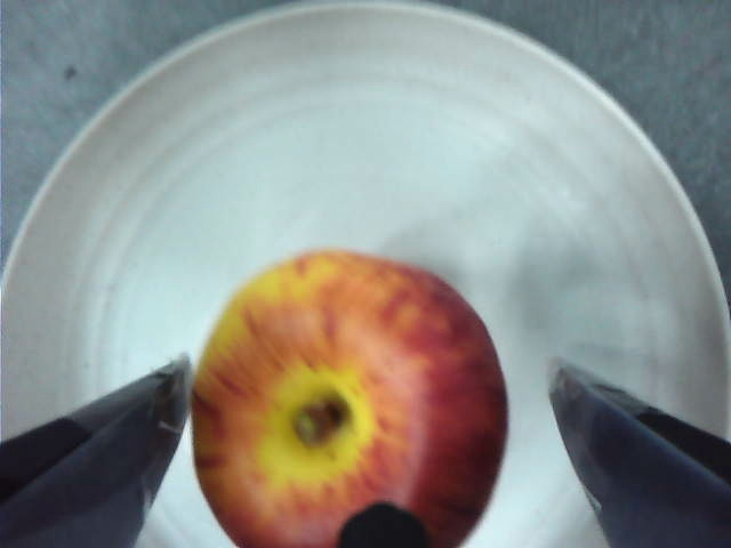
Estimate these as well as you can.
Along the tool's up/down axis, how far is the plate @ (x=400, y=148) from the gripper's pointing line? No need to be exact. Up by 5 cm
If the hand keeps moving straight where it points, how far until the fingertips are level with the plate? No need to be exact. 6 cm
from the fingertips, is the apple under 2.6 cm away
Answer yes or no. No
